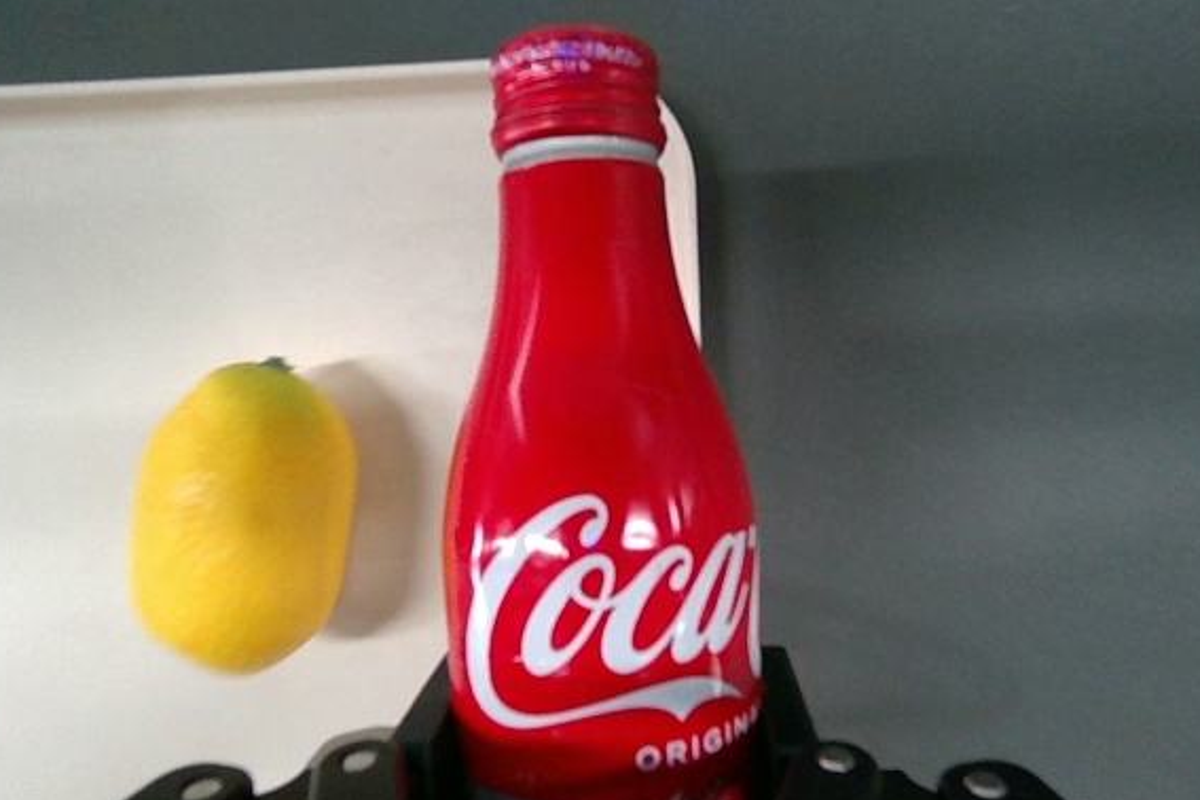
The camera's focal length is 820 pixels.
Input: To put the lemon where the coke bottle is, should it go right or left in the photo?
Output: right
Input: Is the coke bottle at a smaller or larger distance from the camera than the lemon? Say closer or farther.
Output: closer
